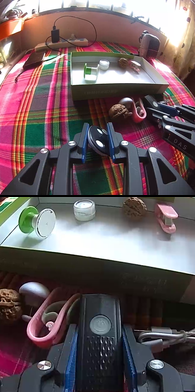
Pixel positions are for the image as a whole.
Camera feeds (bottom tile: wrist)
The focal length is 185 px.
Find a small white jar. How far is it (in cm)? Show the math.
Position in the image: (83, 210)
Edge pixels: (73, 210), (95, 210)
Size in pixels = 95 - 73 = 22 px
Actual size ≈ 2.7 cm
Distance from the camera = focal length · actual size / size in pixels = 185 · 2.7 / 22 = 22.7 cm
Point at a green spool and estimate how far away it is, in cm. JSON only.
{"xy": [36, 222], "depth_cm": 17.7}
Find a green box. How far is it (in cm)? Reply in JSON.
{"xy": [93, 268], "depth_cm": 13.6}
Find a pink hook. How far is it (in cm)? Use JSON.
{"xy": [42, 340], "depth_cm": 11.1}
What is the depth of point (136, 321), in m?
0.135
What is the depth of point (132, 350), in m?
0.088
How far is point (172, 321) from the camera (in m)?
0.133
